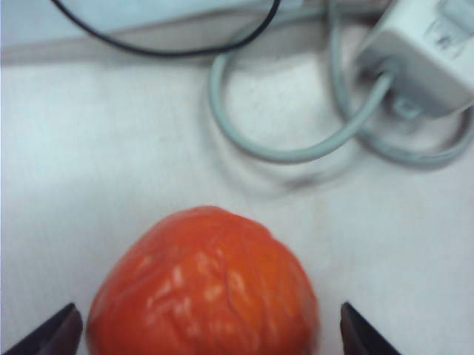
- to get to the orange near (204, 284), which way does the gripper go and how far on each axis
- left by 1 millimeter, up by 11 millimeters, back by 2 millimeters
